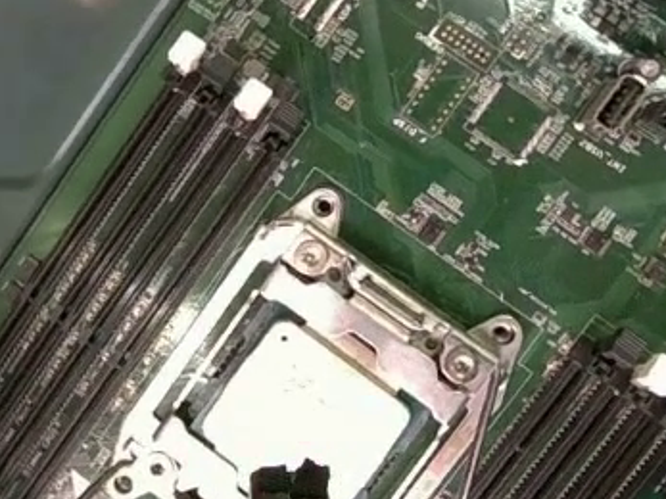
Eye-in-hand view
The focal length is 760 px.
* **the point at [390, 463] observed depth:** 0.21m
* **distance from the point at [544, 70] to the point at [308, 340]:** 0.09m
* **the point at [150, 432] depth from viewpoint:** 0.21m
